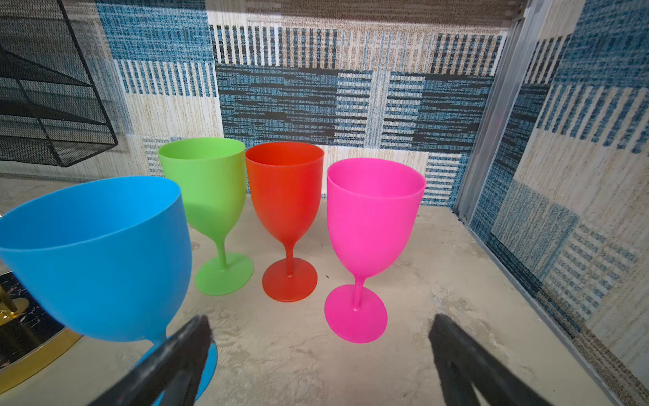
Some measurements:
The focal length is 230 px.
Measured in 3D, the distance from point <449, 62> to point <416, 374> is 48.3 centimeters.
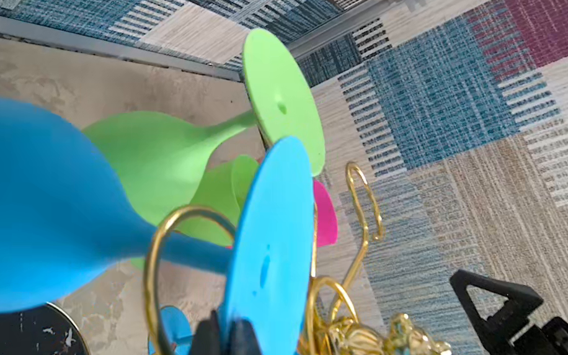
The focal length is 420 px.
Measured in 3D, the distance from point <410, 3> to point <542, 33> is 21.5 centimeters.
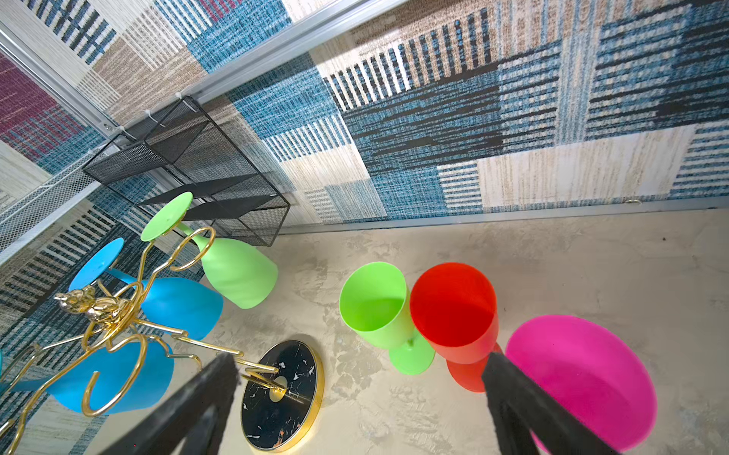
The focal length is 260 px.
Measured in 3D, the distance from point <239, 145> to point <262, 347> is 42.7 centimeters.
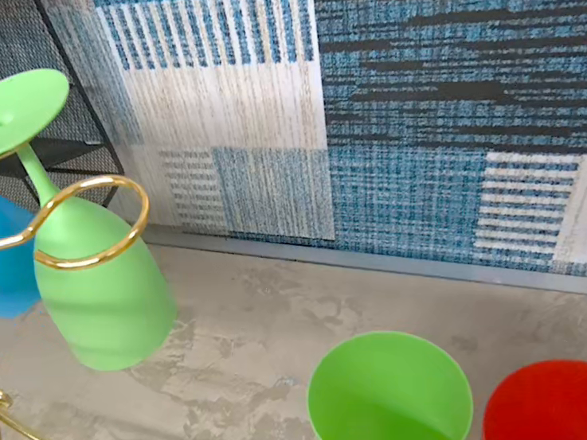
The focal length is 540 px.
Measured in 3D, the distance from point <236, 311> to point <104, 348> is 23.4 centimeters.
